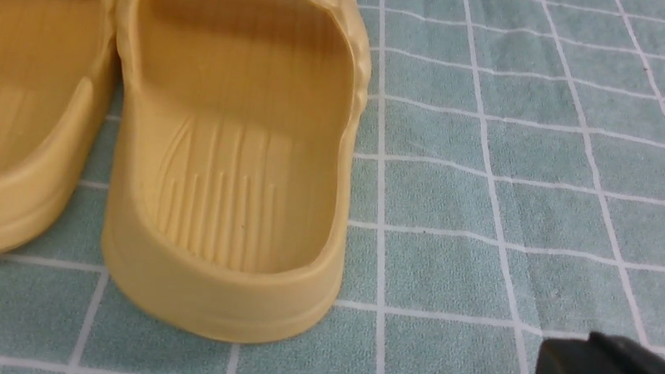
Query: What's the depth to the yellow slides at column 232, row 137? Round it. It may not be in the frame, in which case answer 'none'.
Result: 29 centimeters
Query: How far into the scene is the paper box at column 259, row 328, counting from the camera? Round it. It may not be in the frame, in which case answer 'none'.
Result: none
